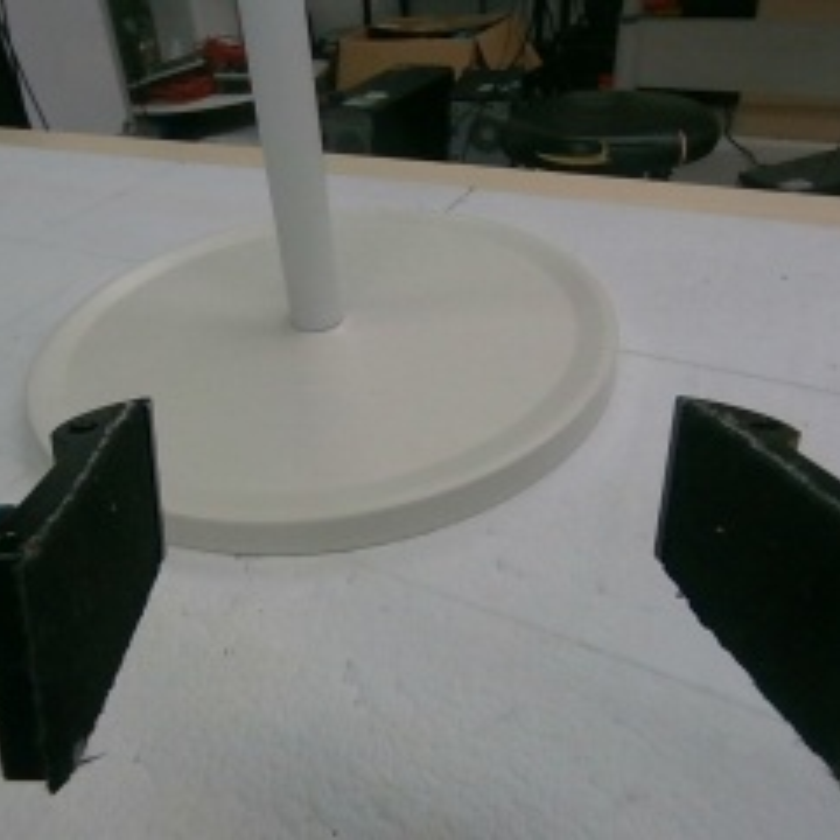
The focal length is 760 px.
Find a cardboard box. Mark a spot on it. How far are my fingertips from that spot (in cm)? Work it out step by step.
Where the fingertips would meet: at (391, 463), depth ~ 11.2 cm
Cardboard box: at (442, 43), depth ~ 231.1 cm
Ahead = object depth - fingertip depth = 231.1 - 11.2 = 219.9 cm
Right of the fingertips ~ 33.1 cm
Down from the fingertips ~ -115.1 cm
Distance = sqrt(ahead**2 + right**2 + down**2) = sqrt(219.9**2 + 33.1**2 + (-115.1)**2) = 250.4 cm
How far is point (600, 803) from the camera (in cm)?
14.1
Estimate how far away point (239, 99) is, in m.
2.86
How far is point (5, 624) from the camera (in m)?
0.07
